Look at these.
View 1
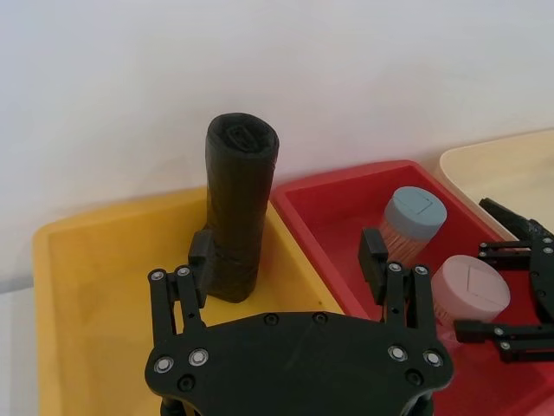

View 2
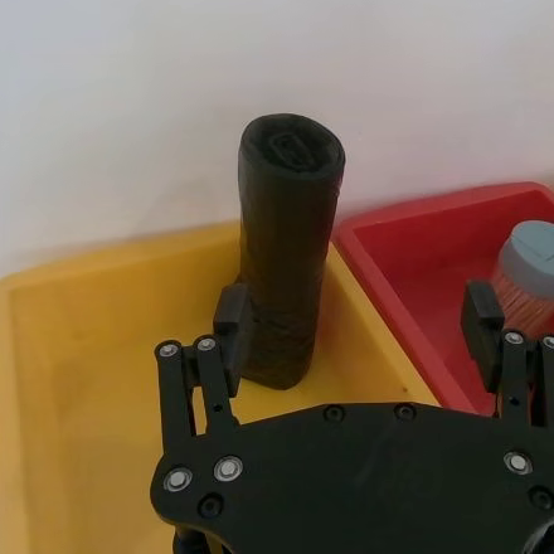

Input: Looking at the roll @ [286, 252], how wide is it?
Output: About 4.0 centimeters.
